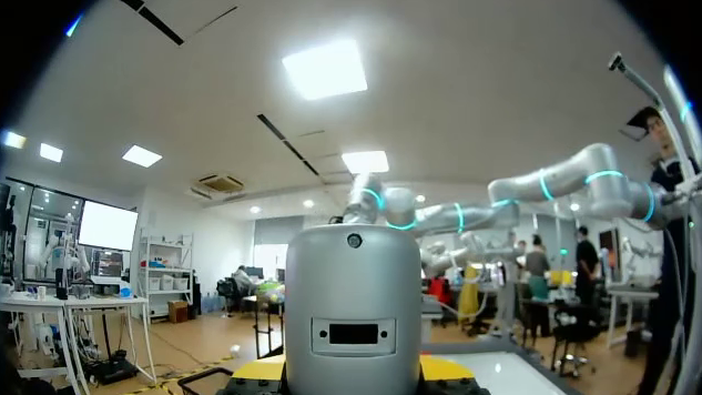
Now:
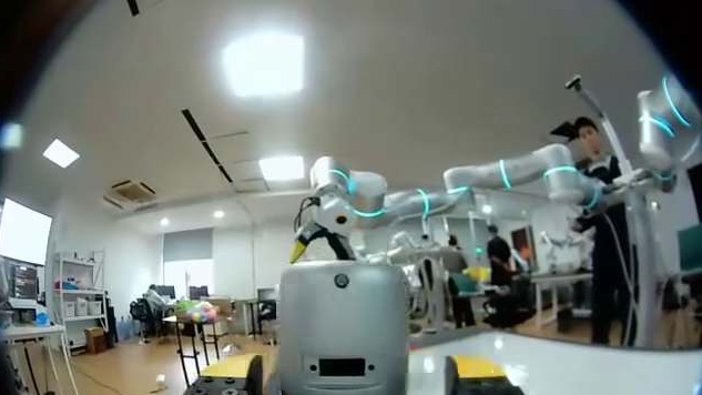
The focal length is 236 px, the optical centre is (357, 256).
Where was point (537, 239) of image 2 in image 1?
[621, 244]
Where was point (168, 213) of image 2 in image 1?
[257, 202]
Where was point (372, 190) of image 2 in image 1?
[398, 206]
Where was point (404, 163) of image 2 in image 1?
[486, 156]
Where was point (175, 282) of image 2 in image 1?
[264, 264]
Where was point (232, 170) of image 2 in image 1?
[317, 164]
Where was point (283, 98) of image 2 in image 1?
[353, 98]
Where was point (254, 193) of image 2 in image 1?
[341, 185]
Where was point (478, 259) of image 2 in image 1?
[562, 261]
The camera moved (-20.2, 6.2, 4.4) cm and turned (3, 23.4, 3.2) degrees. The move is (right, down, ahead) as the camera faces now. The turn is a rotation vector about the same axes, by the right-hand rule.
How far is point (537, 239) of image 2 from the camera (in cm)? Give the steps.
In image 1: (621, 244)
Lens distortion: too large to triangulate
Estimated depth: about 365.2 cm
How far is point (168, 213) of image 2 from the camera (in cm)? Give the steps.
In image 1: (257, 202)
Lens distortion: too large to triangulate
Estimated depth: about 343.2 cm
